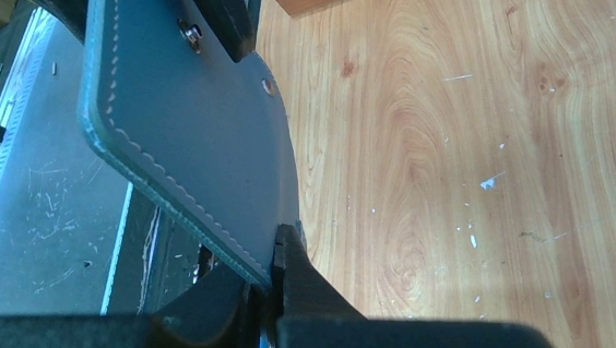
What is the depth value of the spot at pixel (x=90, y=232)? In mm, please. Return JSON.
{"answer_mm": 550}
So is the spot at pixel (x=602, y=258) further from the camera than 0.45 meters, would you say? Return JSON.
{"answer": false}
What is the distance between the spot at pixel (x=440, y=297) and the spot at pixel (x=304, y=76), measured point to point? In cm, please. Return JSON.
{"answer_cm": 25.1}
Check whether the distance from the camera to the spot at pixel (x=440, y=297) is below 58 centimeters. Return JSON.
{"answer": true}
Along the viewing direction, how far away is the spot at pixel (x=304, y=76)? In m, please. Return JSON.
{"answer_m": 0.465}
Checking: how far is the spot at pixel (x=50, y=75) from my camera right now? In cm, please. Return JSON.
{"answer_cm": 79.6}
